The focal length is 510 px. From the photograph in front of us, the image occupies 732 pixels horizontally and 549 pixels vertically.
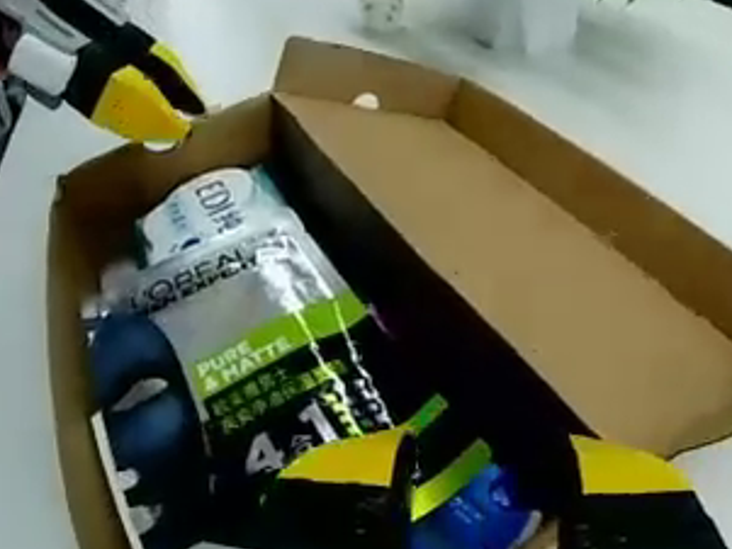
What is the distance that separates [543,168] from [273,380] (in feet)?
0.740

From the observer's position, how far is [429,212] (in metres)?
0.230

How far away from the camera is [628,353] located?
0.585ft

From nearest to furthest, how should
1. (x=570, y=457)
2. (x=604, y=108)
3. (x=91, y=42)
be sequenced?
(x=570, y=457), (x=91, y=42), (x=604, y=108)

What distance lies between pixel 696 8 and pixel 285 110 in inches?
32.80

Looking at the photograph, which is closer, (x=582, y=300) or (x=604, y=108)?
(x=582, y=300)

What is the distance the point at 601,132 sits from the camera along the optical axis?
401 millimetres

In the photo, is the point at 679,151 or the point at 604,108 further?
the point at 604,108

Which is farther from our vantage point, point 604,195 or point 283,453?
point 604,195

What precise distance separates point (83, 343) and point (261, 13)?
0.722 m

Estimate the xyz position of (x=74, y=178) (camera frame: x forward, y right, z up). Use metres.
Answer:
(0.276, -0.182, 0.050)

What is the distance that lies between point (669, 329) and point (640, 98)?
33.9 centimetres

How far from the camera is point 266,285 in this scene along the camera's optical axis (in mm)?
218

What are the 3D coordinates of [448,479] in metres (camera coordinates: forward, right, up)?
(0.152, 0.023, -0.065)

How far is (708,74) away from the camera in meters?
0.481

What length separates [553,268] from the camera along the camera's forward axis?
8.92 inches

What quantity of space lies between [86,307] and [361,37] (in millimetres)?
520

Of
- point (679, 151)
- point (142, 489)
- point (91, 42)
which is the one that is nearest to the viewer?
point (142, 489)

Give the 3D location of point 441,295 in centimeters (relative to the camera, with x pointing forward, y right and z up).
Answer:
(18.7, 2.7, -0.8)

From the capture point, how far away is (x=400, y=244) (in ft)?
0.668

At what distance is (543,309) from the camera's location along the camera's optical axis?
0.188 metres

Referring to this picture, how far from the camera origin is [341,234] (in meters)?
0.258

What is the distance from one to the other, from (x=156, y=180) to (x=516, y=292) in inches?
9.11
